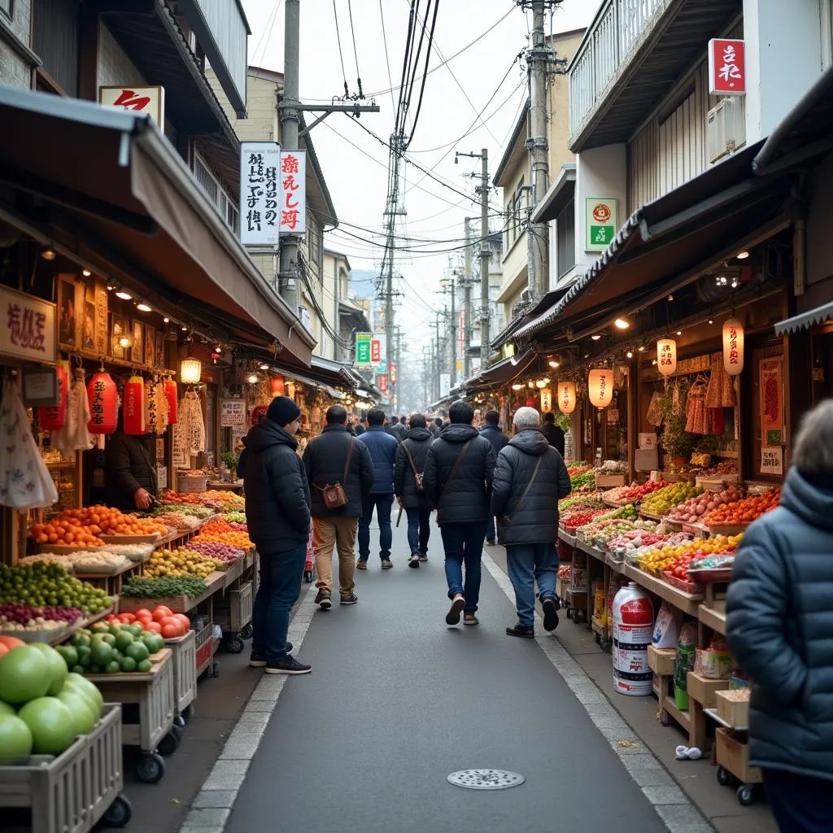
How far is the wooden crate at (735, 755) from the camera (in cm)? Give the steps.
Endpoints: (721, 727), (745, 784)
Real span ≈ 35.8 cm
Span in pixels = √((745 - 721)² + (784 - 727)²) = 62 px
Focal length ≈ 930 px
Depth = focal length × real span / span in pixels = 930 × 35.8 / 62 = 537.0 cm
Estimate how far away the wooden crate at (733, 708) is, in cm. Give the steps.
Endpoints: (736, 688), (736, 729)
Real span ≈ 24.1 cm
Span in pixels = 729 - 688 = 41 px
Depth = focal length × real span / span in pixels = 930 × 24.1 / 41 = 546.7 cm
